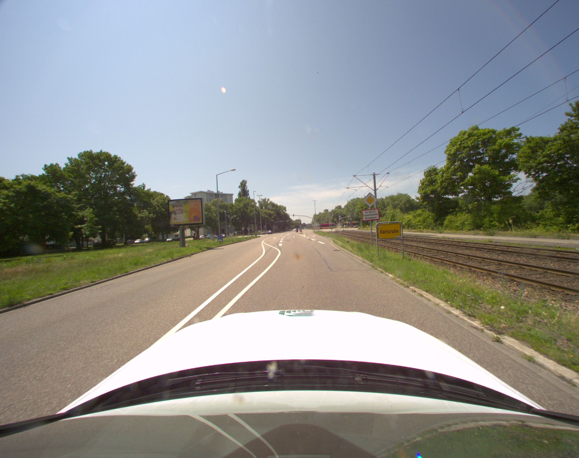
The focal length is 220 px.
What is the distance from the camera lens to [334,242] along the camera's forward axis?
1932 cm

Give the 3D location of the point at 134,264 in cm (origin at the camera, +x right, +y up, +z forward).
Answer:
(-794, -180, 1080)

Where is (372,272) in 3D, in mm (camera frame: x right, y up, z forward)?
(2631, -1460, 7182)

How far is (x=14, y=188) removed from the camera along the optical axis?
25.5 metres

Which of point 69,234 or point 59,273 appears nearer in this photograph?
point 59,273

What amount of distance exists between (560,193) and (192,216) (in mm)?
31819

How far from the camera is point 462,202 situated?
2489cm

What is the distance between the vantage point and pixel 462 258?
8.95 metres

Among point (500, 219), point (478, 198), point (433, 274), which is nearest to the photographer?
point (433, 274)

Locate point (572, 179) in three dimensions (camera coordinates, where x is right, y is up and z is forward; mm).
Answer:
(19719, 3388, 15295)

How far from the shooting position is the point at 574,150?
13934 mm

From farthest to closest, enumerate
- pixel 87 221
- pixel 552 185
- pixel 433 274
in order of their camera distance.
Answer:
pixel 87 221, pixel 552 185, pixel 433 274

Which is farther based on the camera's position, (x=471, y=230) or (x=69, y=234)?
(x=69, y=234)

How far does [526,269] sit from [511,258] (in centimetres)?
239

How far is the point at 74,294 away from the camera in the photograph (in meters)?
6.21

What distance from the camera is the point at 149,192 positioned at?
170 feet

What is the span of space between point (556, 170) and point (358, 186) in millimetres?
14487

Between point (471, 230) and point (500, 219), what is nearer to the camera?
point (500, 219)

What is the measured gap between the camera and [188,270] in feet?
30.2

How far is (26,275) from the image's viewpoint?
339 inches

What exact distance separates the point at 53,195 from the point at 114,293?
113 ft

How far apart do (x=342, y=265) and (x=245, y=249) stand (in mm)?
11749

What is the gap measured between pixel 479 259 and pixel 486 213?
18.4 meters
